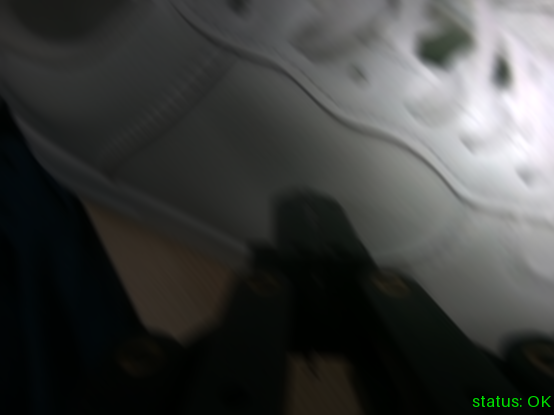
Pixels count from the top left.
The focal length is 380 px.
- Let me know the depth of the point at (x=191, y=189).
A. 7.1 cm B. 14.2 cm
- B
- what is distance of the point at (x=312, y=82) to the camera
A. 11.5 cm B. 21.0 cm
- A
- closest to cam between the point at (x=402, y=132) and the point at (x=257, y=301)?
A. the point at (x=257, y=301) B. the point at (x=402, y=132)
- A
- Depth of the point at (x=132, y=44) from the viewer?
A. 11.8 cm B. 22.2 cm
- A
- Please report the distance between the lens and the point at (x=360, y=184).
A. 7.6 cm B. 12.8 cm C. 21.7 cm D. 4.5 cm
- B
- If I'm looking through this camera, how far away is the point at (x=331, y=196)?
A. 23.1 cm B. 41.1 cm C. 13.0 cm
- C
